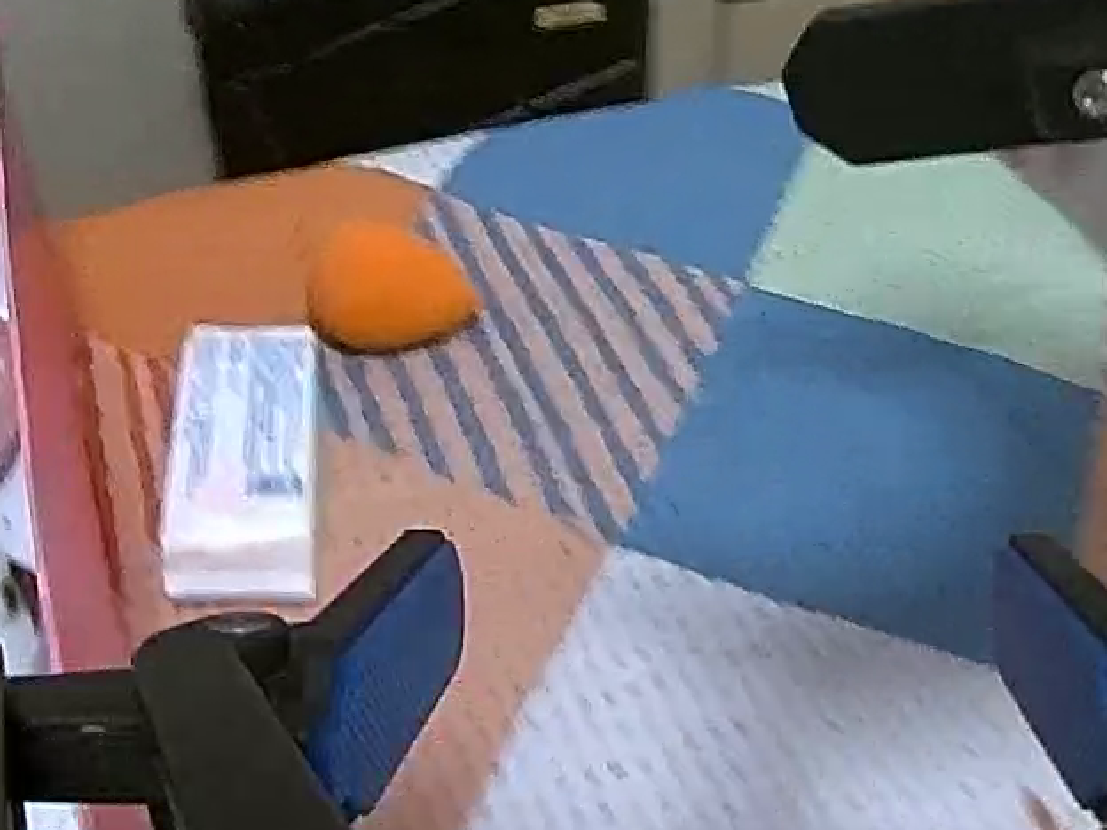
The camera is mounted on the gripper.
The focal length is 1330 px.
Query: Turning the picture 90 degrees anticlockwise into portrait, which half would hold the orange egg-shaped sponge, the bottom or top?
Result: bottom
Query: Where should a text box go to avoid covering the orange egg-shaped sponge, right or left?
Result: right
